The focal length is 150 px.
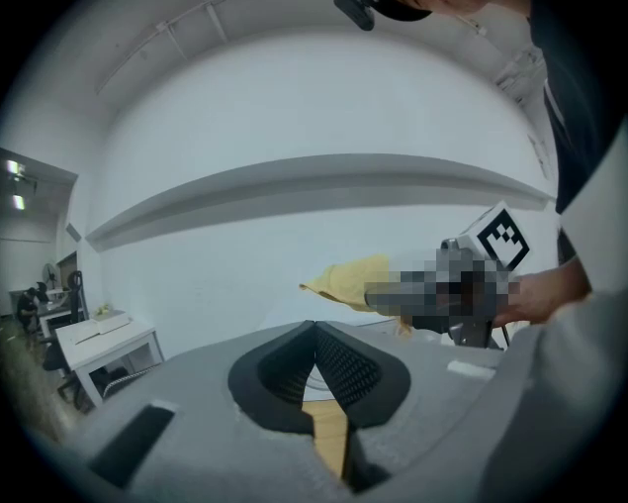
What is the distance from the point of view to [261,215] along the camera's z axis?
0.632m

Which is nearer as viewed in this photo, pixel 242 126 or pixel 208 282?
pixel 242 126

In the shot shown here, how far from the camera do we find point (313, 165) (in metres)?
0.525

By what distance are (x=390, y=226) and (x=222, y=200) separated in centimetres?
79.8

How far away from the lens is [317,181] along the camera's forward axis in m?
0.627

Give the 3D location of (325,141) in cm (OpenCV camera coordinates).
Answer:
(4.3, -39.3, 45.9)

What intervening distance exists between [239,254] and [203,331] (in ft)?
1.605

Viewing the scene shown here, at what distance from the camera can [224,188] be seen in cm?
59.7

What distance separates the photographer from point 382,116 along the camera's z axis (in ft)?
1.489

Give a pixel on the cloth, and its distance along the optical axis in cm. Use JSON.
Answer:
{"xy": [345, 280], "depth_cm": 18.8}

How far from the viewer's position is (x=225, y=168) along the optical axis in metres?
0.471

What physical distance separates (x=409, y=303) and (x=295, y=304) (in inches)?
21.74

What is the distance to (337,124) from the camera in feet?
1.505

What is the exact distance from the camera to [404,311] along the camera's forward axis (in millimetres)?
140

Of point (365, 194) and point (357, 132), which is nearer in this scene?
point (357, 132)

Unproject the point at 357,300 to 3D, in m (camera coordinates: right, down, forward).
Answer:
(0.053, 0.060, 0.174)

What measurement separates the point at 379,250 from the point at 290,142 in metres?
0.560

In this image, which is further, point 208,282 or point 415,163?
point 208,282
